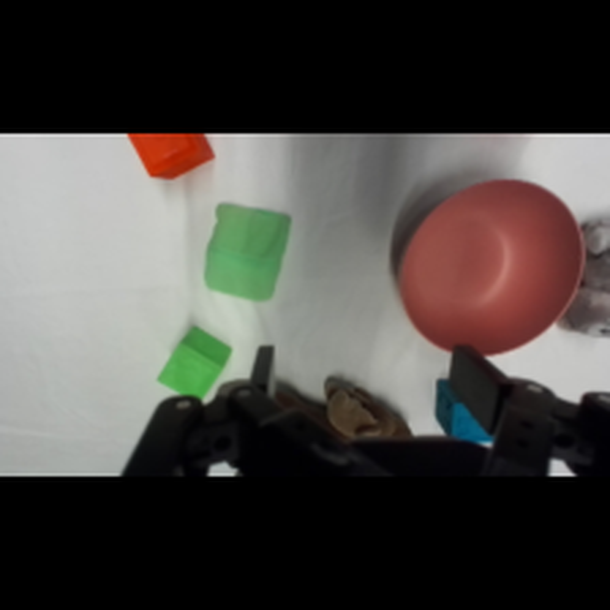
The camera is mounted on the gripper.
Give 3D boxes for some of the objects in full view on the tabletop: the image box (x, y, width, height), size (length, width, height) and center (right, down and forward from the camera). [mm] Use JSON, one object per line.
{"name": "bright green cube", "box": [204, 204, 87, 98], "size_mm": [97, 79, 41], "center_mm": [-62, -54, 359]}
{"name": "bright green cube", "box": [158, 327, 73, 71], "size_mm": [66, 55, 50], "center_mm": [-125, 67, 389]}
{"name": "red bowl", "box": [400, 180, 185, 177], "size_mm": [170, 156, 62], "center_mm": [188, -37, 351]}

